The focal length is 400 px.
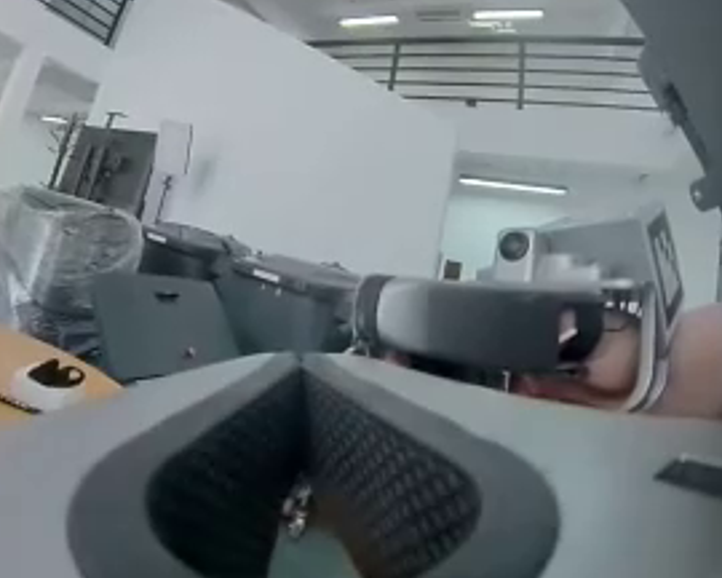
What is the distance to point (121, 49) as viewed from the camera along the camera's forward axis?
372.5 cm

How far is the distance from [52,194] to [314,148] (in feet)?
6.169

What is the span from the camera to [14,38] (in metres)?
2.758

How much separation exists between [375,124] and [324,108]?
1.474ft

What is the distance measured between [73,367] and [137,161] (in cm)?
285.2

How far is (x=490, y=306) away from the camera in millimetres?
137

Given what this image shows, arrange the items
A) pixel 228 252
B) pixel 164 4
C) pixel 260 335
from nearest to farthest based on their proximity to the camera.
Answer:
pixel 260 335 < pixel 228 252 < pixel 164 4

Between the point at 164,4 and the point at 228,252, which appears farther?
the point at 164,4

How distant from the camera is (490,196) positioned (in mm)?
4976

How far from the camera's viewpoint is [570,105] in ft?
12.504

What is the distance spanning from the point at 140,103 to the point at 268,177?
1999 mm

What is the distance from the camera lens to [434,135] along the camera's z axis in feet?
8.688

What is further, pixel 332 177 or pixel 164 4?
pixel 164 4

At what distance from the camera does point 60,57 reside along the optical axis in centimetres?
330.4

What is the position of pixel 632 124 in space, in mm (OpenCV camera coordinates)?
(2863, -1467, 3614)

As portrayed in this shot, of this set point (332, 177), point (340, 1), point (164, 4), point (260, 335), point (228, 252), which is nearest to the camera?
point (260, 335)

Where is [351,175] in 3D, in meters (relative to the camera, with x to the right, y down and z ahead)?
(-0.056, -0.794, 2.791)

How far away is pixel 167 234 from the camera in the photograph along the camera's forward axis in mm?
2169

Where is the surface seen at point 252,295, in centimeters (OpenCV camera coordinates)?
(-51.9, 4.6, 196.3)

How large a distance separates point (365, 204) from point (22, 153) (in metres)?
4.814

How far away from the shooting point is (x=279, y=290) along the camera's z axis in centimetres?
190.7

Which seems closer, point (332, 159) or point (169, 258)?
point (169, 258)

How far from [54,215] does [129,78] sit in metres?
3.319
